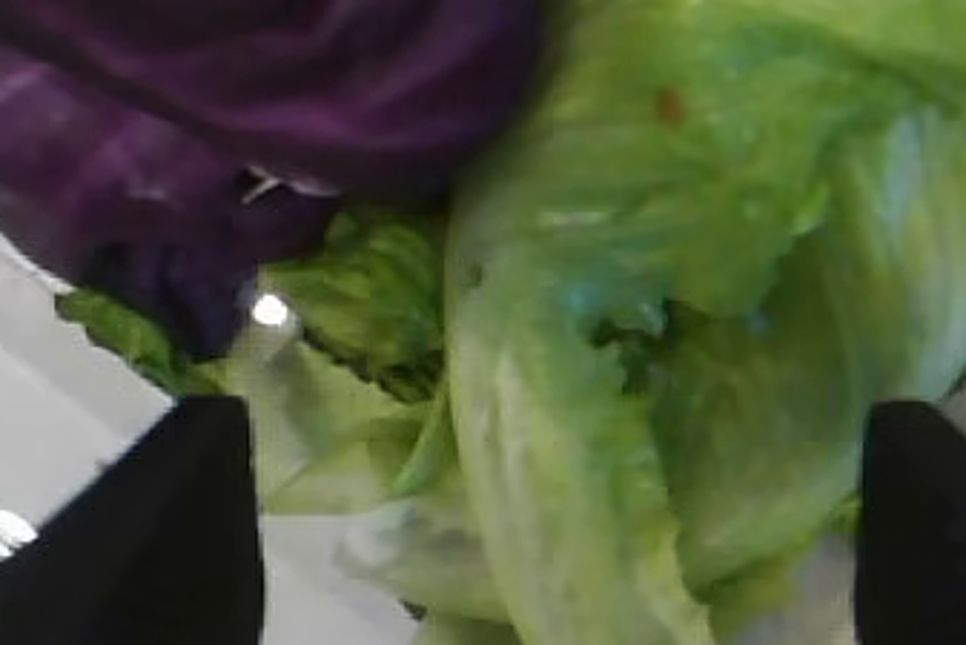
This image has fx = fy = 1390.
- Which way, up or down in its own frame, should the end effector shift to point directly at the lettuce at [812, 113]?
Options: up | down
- up
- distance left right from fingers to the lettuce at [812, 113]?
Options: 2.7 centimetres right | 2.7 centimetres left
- 2.7 centimetres right
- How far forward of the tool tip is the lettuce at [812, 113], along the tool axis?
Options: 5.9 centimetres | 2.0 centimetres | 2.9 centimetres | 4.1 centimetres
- 4.1 centimetres
